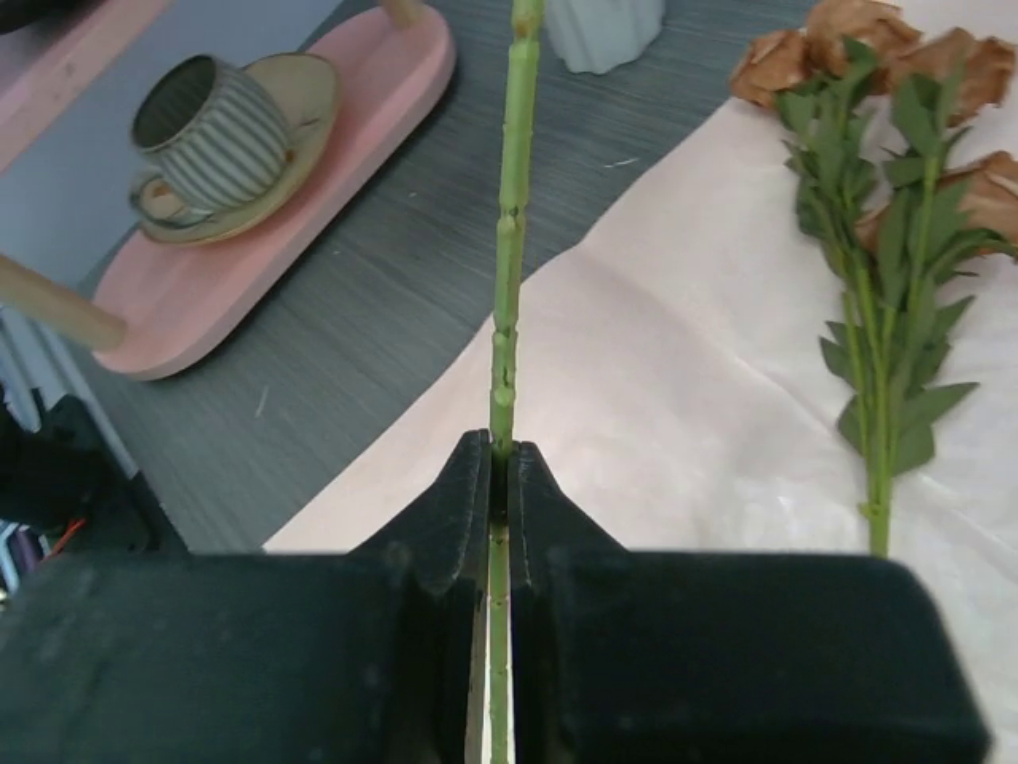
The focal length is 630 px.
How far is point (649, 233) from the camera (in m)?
0.37
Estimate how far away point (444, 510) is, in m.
0.10
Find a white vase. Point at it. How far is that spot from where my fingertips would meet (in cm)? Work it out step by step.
Where the fingertips would meet: at (499, 456), depth ≈ 14.9 cm
White vase: at (598, 35), depth ≈ 41.9 cm
Forward = object depth − fingertip depth = 41.9 − 14.9 = 27.0 cm
Right of the fingertips ≈ 6.2 cm
Down from the fingertips ≈ -25.2 cm
Total distance = √(forward² + right² + down²) = √(27.0² + 6.2² + (-25.2)²) = 37.4 cm
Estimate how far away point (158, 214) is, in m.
0.45
